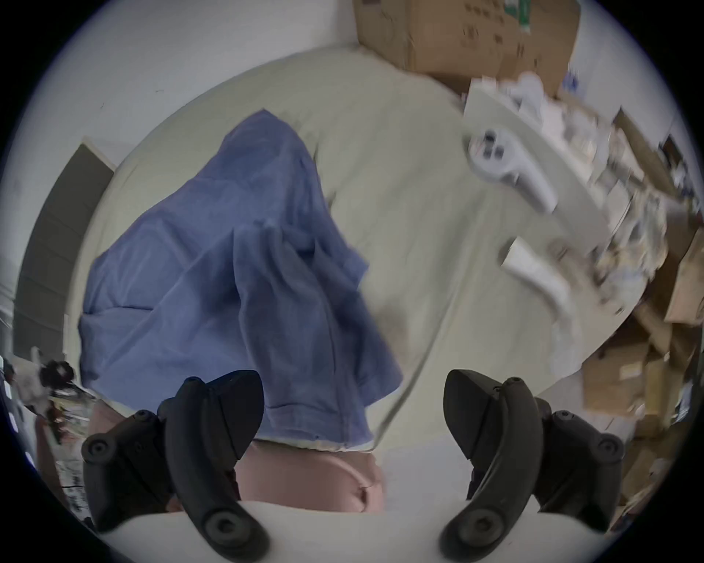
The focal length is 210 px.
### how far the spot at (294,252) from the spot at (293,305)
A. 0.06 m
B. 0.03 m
A. 0.06 m

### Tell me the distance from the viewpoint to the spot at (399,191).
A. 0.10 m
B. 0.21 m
B. 0.21 m

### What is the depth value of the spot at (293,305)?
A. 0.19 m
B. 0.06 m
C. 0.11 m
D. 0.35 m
A. 0.19 m

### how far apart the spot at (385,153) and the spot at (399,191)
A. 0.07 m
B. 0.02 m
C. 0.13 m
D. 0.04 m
A. 0.07 m

